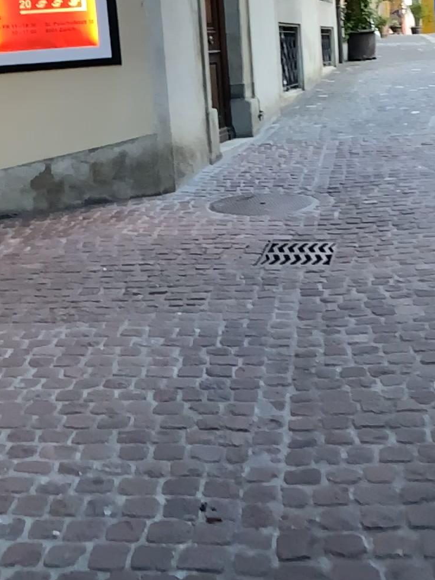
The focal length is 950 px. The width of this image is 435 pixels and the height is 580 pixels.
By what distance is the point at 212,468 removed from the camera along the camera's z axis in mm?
2718

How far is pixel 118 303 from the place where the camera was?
168 inches

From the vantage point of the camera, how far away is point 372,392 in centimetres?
314

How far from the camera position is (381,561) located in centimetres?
223

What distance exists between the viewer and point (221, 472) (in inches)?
106

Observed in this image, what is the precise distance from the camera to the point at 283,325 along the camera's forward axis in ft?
12.7

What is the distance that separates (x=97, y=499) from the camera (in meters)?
2.56

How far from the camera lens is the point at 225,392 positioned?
3235 millimetres
